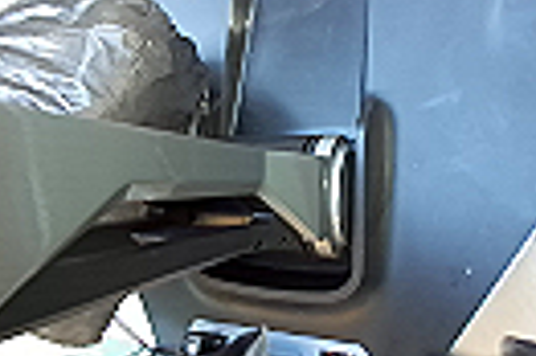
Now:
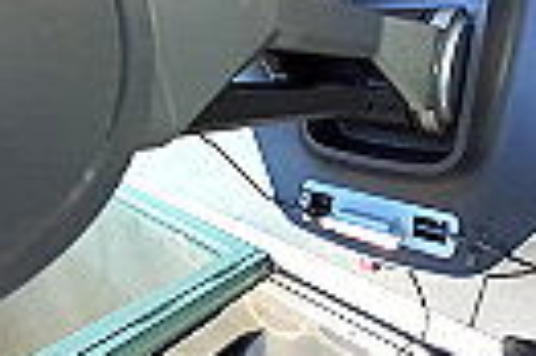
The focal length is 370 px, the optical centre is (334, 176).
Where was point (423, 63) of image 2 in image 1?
[311, 193]
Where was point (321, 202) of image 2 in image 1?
[212, 344]
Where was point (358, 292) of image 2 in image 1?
out of view
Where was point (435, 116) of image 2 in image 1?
[329, 242]
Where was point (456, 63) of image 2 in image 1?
[343, 189]
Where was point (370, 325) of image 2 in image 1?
out of view
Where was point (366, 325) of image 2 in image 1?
out of view
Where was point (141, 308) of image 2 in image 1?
out of view
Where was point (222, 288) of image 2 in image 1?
out of view
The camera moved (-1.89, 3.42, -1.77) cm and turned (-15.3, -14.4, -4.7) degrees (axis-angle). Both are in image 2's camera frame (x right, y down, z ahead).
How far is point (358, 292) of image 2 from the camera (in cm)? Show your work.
Match in image 1: out of view, so can't triangulate
Depth ≈ 99.9 cm
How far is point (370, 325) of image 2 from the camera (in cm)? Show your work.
Match in image 1: out of view, so can't triangulate
Depth ≈ 97.3 cm
